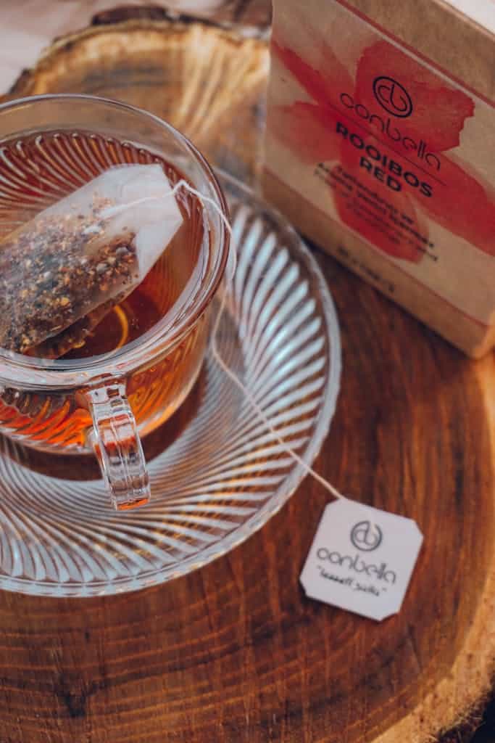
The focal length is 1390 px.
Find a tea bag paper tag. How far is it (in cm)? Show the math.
Location: (362, 559)
Opposite edges: (318, 599), (404, 518)
Apparent size = sqrt((404 - 318)^2 + (599 - 518)^2) = 118 px
Actual size: about 3.5 cm
Depth = focal length * actual size / apparent size = 1390 * 3.5 / 118 = 41.2 cm
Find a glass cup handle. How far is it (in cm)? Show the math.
Location: (119, 446)
Opposite edges: (104, 387), (133, 507)
Apparent size = sqrt((133 - 104)^2 + (507 - 387)^2) = 123 px
Actual size: about 3.2 cm
Depth = focal length * actual size / apparent size = 1390 * 3.2 / 123 = 36.2 cm
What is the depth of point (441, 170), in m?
0.388
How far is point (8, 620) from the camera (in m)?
0.401
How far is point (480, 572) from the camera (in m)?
0.413
